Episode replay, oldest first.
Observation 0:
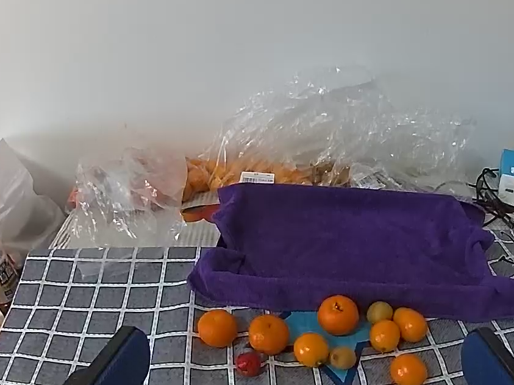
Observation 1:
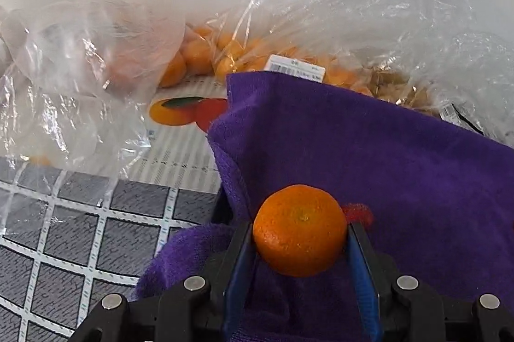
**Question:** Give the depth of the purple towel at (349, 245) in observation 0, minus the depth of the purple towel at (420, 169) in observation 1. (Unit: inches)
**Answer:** 9.9 inches

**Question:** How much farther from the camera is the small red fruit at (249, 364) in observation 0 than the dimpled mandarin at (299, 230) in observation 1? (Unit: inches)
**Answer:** 8.7 inches

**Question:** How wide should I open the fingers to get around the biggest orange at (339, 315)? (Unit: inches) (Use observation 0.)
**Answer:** about 1.6 inches

